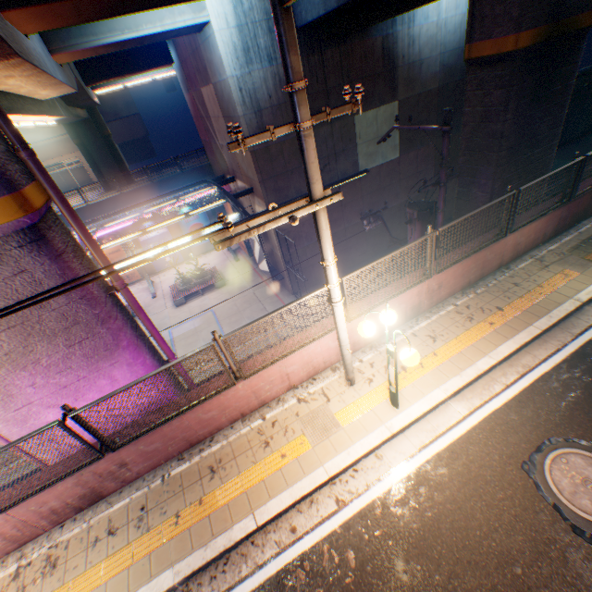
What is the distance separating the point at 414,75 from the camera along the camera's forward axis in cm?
1647

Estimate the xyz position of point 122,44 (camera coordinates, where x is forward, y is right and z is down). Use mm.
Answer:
(11336, -6642, -9618)

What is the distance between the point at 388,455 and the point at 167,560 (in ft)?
13.1

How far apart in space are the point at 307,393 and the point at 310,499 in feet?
6.49

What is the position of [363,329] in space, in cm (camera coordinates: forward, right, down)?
(477, 110, 54)

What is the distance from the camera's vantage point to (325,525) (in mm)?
4766

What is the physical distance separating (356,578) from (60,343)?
20.7ft

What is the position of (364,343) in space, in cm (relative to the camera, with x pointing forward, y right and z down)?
(711, 165, 114)

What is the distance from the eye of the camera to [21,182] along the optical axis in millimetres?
4523

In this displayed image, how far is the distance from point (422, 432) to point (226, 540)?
12.5 feet

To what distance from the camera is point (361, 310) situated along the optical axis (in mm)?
6750

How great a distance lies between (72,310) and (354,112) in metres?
5.76

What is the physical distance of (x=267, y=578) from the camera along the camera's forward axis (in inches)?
174

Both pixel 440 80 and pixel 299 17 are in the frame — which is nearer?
pixel 299 17

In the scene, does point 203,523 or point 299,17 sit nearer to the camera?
point 203,523

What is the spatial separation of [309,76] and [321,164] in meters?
3.99

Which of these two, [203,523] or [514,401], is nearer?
[203,523]

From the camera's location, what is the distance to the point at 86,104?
65.8 ft

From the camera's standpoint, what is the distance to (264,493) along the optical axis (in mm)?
5148

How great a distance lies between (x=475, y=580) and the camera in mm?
3938

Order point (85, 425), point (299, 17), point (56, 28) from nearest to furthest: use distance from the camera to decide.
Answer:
point (85, 425) < point (56, 28) < point (299, 17)

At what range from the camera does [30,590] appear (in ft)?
15.7

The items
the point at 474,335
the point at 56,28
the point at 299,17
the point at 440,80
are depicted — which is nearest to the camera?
the point at 474,335
